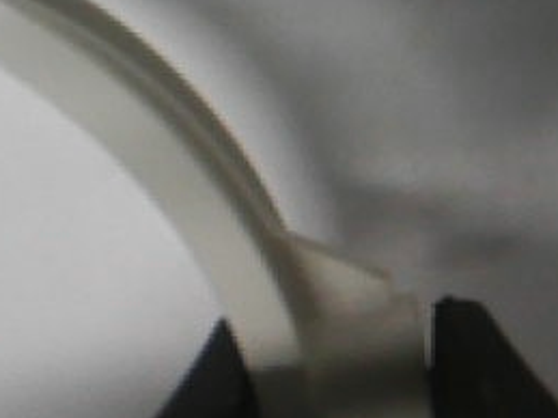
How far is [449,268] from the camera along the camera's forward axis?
138 millimetres

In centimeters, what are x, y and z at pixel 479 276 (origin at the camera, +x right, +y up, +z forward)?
(2.6, -0.9, 13.8)

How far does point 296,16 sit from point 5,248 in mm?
49

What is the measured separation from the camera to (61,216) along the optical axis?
143 millimetres

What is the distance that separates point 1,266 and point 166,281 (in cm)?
2.2

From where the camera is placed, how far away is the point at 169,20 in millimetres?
136

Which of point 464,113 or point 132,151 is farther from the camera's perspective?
point 464,113

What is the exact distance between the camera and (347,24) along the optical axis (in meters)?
0.13

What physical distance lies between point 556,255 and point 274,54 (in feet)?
0.15

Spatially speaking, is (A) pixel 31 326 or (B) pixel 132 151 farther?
(A) pixel 31 326

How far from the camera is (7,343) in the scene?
147 millimetres

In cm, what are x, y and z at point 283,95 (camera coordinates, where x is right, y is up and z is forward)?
(0.1, 1.5, 13.6)

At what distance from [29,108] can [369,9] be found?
46 millimetres

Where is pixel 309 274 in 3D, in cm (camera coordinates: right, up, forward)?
(0.3, -0.6, 10.0)

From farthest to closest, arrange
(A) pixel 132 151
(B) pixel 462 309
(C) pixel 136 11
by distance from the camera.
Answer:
(C) pixel 136 11 > (B) pixel 462 309 > (A) pixel 132 151

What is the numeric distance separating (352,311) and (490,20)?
0.05m

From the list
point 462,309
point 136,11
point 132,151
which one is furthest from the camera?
point 136,11

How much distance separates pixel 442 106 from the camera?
13.4 centimetres

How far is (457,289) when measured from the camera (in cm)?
13.8

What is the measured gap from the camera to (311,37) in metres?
0.13

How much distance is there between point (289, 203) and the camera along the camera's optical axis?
0.14 m

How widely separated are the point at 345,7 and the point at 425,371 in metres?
0.05
